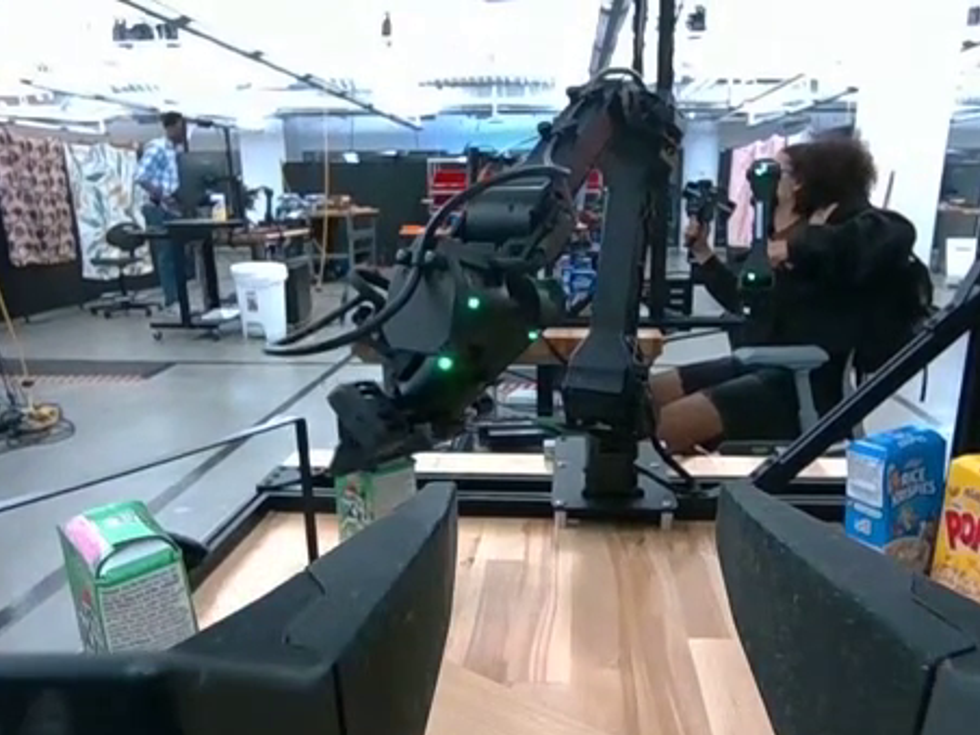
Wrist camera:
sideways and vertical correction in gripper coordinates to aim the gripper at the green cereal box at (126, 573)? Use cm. 19.1 to the left and 12.3 down
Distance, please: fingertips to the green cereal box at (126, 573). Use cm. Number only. 28.1
